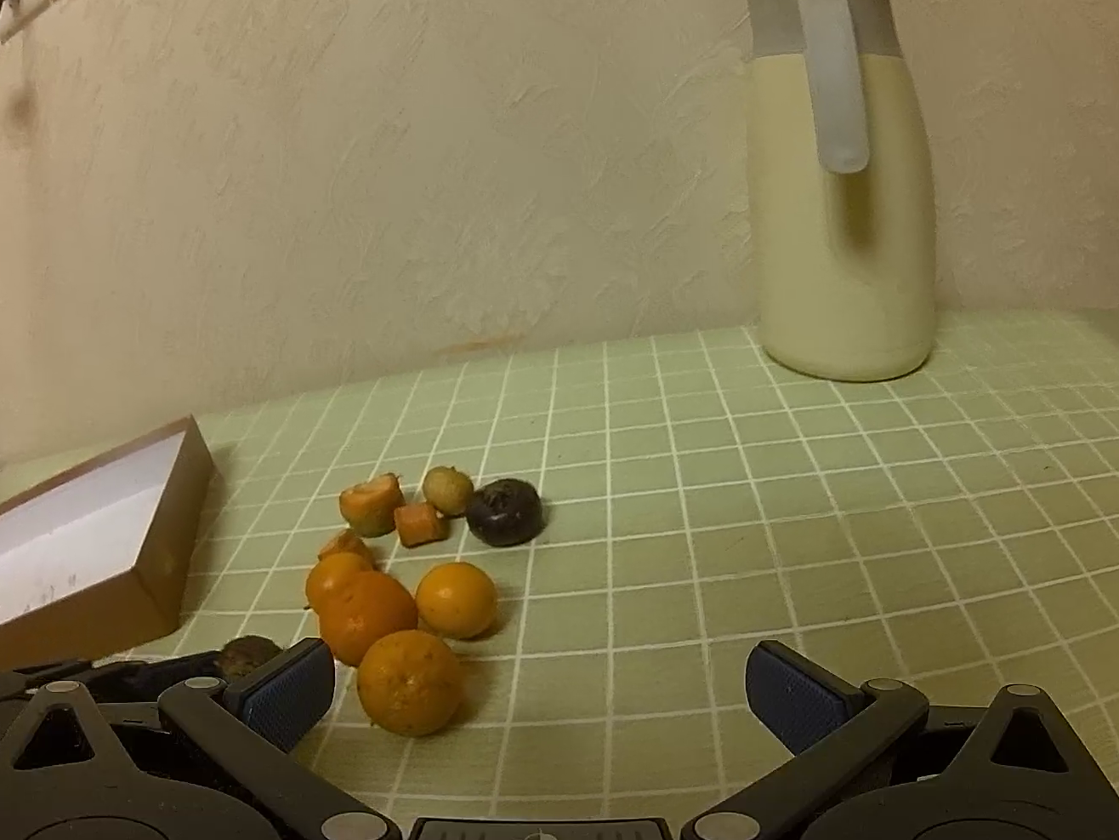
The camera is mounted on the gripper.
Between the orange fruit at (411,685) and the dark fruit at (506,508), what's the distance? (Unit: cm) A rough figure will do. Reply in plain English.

My estimate is 12 cm.

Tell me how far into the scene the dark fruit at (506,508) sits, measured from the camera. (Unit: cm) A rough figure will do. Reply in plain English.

The depth is 31 cm.

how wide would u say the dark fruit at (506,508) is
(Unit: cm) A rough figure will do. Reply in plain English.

The dark fruit at (506,508): about 4 cm.

